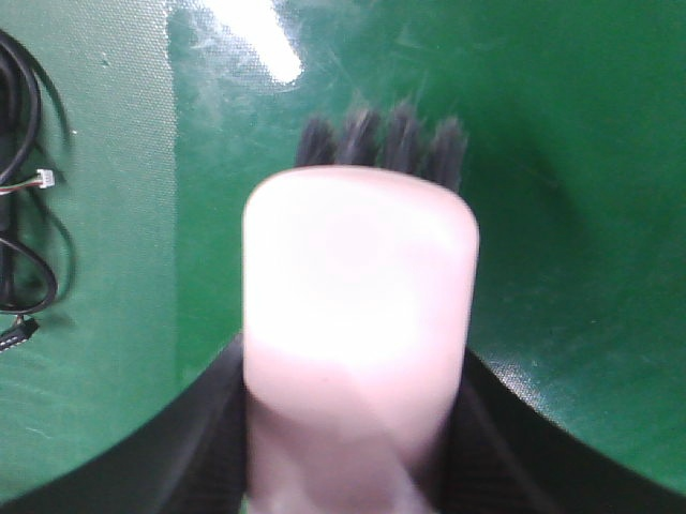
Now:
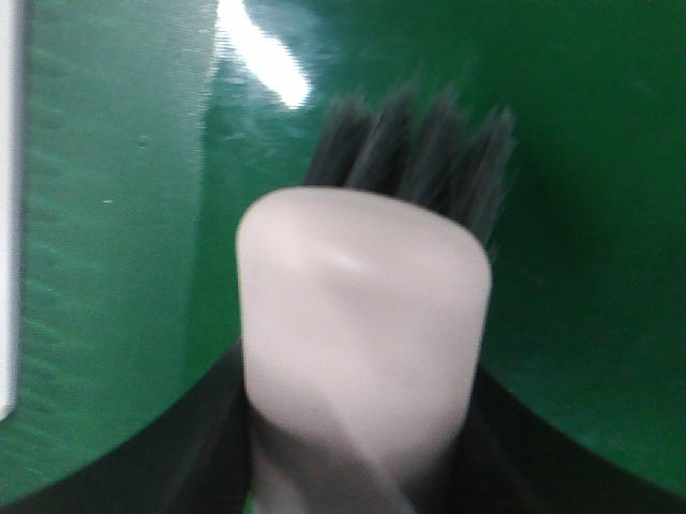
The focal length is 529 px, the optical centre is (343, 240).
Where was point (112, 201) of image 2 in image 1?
[82, 133]
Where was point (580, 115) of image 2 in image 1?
out of view
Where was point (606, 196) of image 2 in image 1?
[626, 81]
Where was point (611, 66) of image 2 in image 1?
out of view
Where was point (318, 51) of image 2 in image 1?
out of view
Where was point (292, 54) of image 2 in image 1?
out of view
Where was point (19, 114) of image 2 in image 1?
out of view
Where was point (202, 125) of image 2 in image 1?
[170, 36]
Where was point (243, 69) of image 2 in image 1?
out of view
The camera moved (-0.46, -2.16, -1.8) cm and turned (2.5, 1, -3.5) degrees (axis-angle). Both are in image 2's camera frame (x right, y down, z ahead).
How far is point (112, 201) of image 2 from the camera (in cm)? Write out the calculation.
Match in image 1: (82, 133)
Lens distortion: small
Corrected for the turn = (82, 133) rotated by (-2.5, -1, 3.5) degrees = (79, 140)
Parallax in y = 140 - 201 = -61 px
Pixels from centre = 140 - 240 = -100 px
Depth = (focal length · move down - pixels from centre · move ahead) / parallax = (529 · (-2.16) - (-100) · (-1.8)) / (-61) = (-1142.64 - 180) / (-61) = -1322.64 / (-61) = 21.7 cm
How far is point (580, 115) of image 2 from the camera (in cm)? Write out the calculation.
Match in image 1: out of view, so can't triangulate
Depth by eye ≈ 18.4 cm
